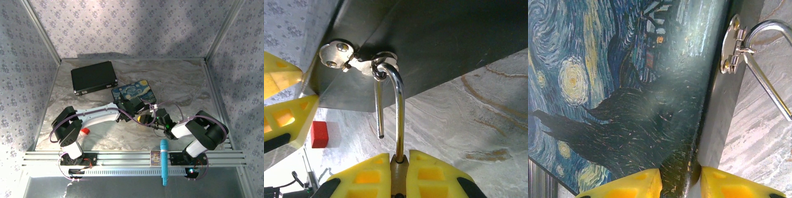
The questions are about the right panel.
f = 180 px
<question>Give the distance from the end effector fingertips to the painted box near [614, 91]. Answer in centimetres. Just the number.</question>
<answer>5.7</answer>
